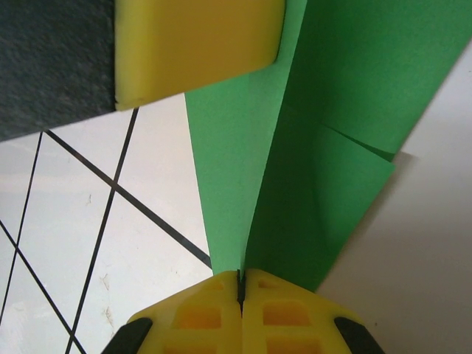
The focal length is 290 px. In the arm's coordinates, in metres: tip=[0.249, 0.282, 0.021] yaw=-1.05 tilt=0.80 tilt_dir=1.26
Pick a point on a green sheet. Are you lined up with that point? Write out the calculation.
Green sheet: pixel (332, 110)
Where the gripper would land, going straight down: (260, 280)
Error right in the picture ≈ 0.030 m
Error up in the picture ≈ 0.053 m
Picture right, in the arm's axes = (cos(yaw), sin(yaw)) = (cos(-1.05), sin(-1.05)) = (0.498, -0.867)
Picture up, in the arm's axes = (-sin(yaw), cos(yaw)) = (0.867, 0.498)
Move = error right × picture right + error up × picture up = 0.030 × (0.498, -0.867) + 0.053 × (0.867, 0.498) = (0.061, 0.000) m
Target = tip + move = (0.249, 0.282) + (0.061, 0.000) = (0.310, 0.282) m
Length of the move = √(0.061² + 0.000²) = 0.061 m
Lined up (within 0.02 m)? 0.061 ≥ 0.02, so no
